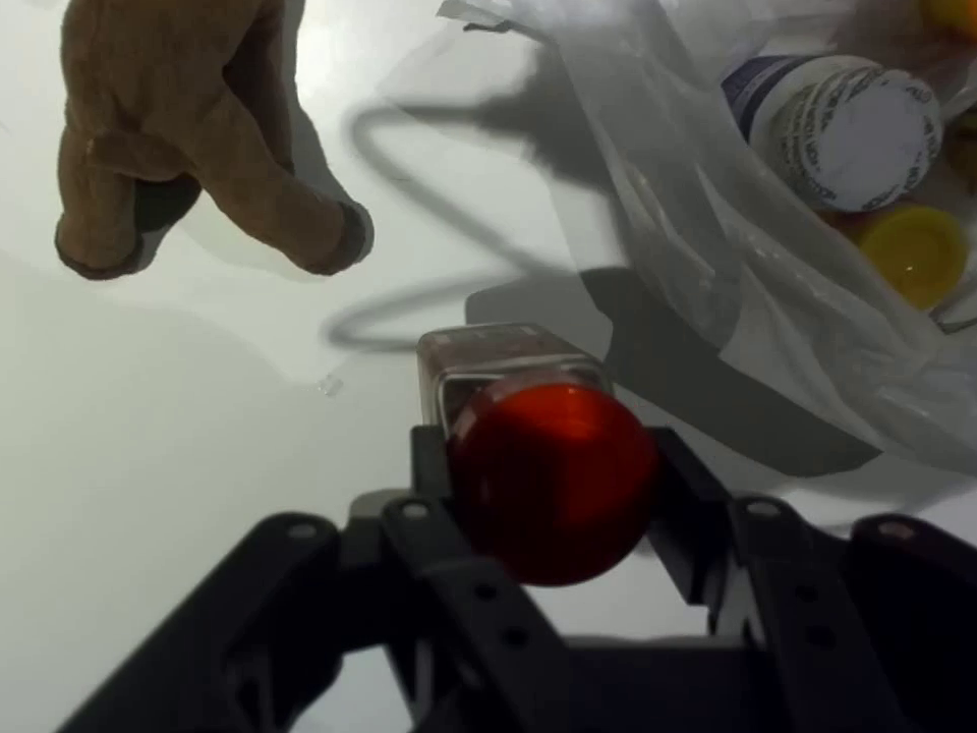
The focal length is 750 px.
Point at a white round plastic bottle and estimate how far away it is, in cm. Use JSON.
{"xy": [835, 132], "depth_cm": 21.3}
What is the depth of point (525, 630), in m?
0.089
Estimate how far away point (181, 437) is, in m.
0.352
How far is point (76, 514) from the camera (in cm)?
37.1
